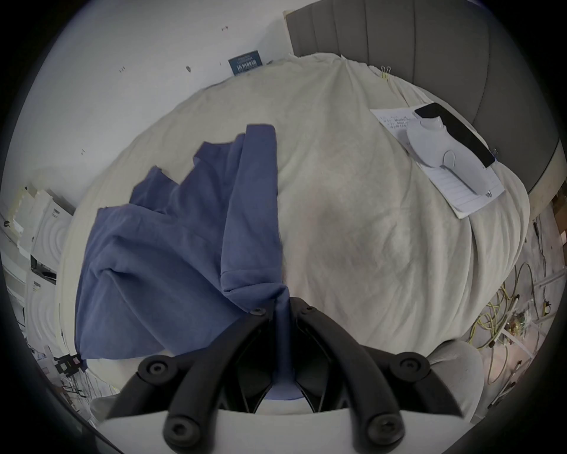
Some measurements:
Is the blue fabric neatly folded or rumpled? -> Rumpled
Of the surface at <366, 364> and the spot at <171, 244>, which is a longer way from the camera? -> spot at <171, 244>
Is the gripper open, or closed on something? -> Closed on some fabric
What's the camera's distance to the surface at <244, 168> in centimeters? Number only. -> 17.9
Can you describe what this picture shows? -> A black gripper is pinching a piece of blue fabric spread over a bed with a pale cover and a grey padded headboard, with papers near the headboard and cables on the floor to the right.
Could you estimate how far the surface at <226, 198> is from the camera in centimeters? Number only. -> 18.3
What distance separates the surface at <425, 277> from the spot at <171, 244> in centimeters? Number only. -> 26.1
